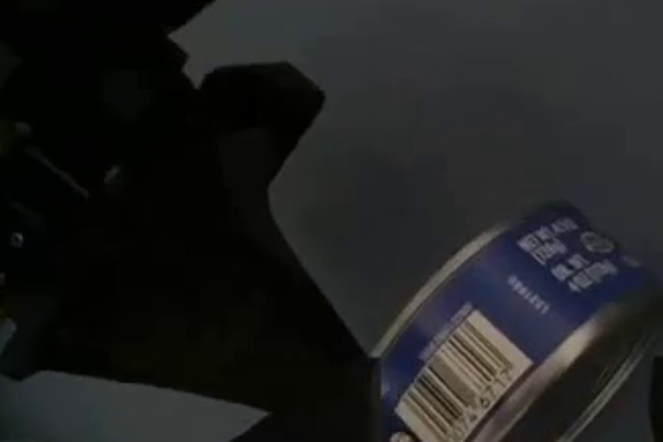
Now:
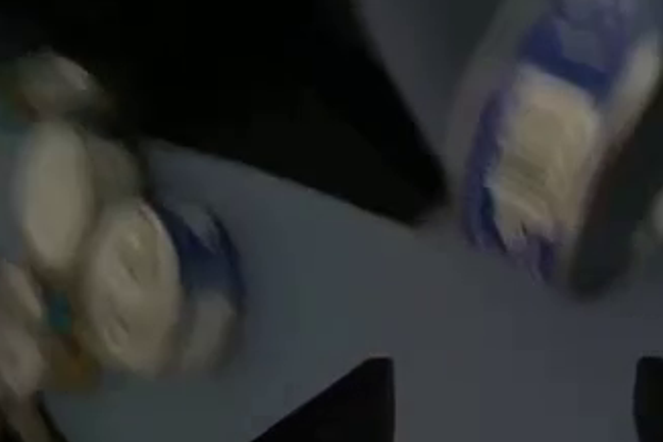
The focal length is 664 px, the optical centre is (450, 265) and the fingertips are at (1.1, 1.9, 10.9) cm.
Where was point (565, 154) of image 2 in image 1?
[489, 393]
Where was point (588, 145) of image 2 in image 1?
[513, 385]
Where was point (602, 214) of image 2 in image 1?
out of view
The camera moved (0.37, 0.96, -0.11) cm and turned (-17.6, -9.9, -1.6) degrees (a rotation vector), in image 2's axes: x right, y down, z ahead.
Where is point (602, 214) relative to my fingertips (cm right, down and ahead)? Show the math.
Same point in image 1: out of view, so can't triangulate
Estimated depth ≈ 14.5 cm
Right of the camera = (x - centre x) × depth / focal length = (602 - 450) × 14.5 / 664 = 3.3 cm
Down from the camera = (y - centre y) × depth / focal length = (214 - 265) × 14.5 / 664 = -1.1 cm
From the fingertips = (right, down, depth) - fingertips = (3.3, -1.1, 14.5) - (1.1, 1.9, 10.9) = (2.2, -3.0, 3.6) cm
Between the fingers? no
